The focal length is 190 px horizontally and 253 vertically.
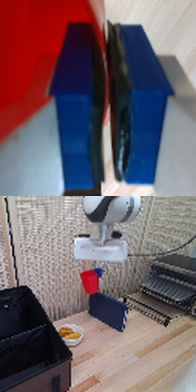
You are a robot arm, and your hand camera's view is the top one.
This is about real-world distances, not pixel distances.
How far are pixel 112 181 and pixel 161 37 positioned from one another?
0.383 metres

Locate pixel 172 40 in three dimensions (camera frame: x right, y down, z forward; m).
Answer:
(0.150, -0.086, 0.387)

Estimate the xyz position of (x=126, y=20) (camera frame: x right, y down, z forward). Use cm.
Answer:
(5.4, -11.2, 36.8)

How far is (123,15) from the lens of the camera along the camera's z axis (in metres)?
0.364

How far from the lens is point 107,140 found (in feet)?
1.706

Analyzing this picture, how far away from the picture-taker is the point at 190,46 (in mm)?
393

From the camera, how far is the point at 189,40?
387 mm

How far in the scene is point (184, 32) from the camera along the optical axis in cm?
37.9

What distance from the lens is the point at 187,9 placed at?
35.8 centimetres

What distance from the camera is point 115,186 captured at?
0.628 metres

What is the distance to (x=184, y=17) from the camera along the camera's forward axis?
14.35 inches

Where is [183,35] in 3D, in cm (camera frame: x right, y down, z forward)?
(16.9, -9.2, 38.2)

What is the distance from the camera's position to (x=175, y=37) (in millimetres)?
383
